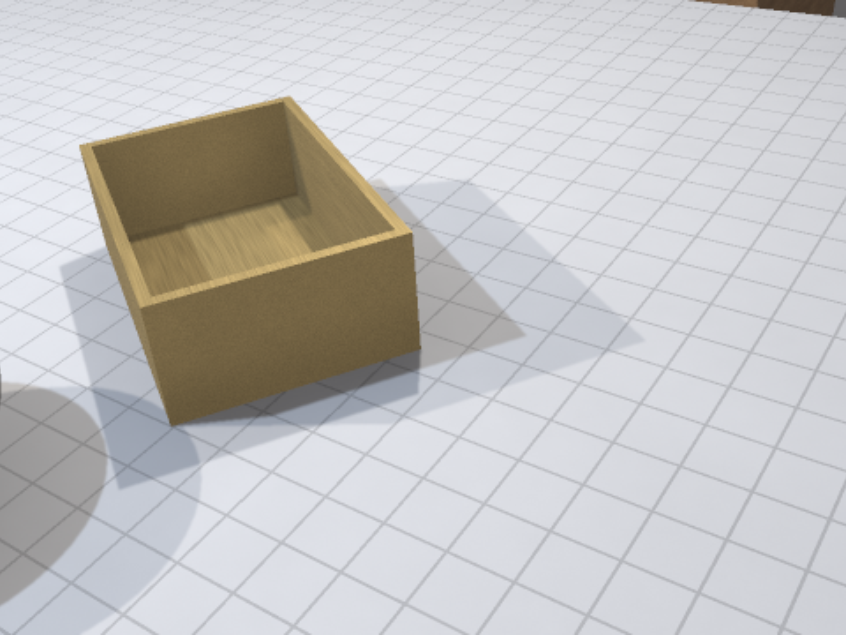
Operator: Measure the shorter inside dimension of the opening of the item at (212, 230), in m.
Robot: 0.10 meters.
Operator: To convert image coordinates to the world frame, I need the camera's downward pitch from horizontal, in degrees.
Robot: 35°.
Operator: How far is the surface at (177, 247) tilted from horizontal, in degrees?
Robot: 0°.
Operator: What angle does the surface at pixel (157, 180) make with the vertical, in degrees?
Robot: 0°.
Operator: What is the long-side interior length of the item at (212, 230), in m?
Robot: 0.15 meters.
